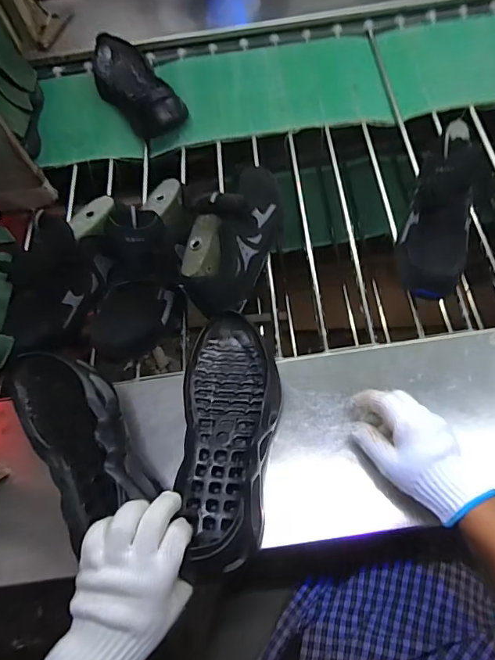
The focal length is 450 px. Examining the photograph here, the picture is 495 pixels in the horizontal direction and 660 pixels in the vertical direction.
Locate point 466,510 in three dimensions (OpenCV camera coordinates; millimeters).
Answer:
(217, 179, 410)

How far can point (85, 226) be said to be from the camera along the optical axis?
0.657 m

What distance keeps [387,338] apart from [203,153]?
1.709 feet

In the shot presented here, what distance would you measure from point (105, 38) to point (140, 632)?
1.078 meters

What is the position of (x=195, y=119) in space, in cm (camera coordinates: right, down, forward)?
(-9.3, -39.5, 90.2)

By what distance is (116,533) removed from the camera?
16.21 inches

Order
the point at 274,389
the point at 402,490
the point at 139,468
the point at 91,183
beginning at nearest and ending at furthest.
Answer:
the point at 402,490 → the point at 139,468 → the point at 274,389 → the point at 91,183

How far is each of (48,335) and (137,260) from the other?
0.163 meters

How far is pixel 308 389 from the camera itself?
0.570 metres

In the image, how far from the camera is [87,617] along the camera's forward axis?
0.384m

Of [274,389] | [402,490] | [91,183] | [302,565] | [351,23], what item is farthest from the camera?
[351,23]

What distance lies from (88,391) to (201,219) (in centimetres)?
27.1

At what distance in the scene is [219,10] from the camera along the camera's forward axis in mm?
1225

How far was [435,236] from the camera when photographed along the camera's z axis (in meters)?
0.628

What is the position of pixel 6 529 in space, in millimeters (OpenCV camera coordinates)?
(-291, 246, 555)

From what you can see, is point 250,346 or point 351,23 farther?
point 351,23

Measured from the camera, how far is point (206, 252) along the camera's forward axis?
610mm

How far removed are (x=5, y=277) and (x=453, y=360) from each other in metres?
0.649

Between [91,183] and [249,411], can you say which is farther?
[91,183]

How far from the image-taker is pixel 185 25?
1261mm

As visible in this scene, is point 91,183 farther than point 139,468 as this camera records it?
Yes

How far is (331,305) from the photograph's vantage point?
103.8cm

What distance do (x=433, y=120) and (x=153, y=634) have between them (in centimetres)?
90.3
